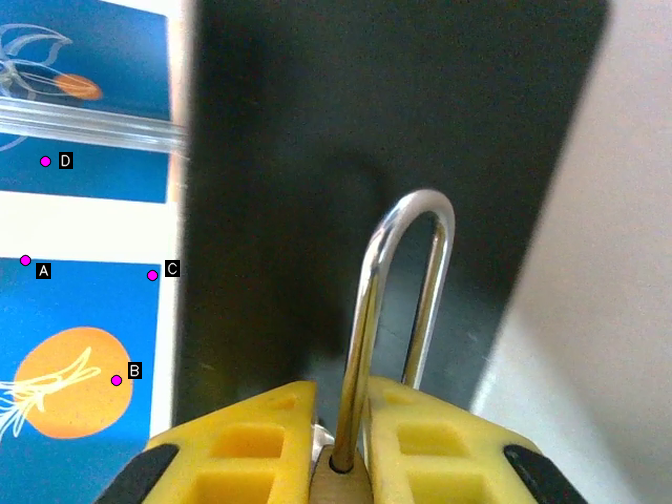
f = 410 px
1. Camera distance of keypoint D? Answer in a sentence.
It's about 64.3 cm away.
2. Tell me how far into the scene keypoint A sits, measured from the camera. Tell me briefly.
Close to 63.0 cm.
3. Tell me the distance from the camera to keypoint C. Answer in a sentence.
The camera is 68.4 cm from keypoint C.
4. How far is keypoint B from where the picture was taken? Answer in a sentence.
The depth is 63.6 cm.
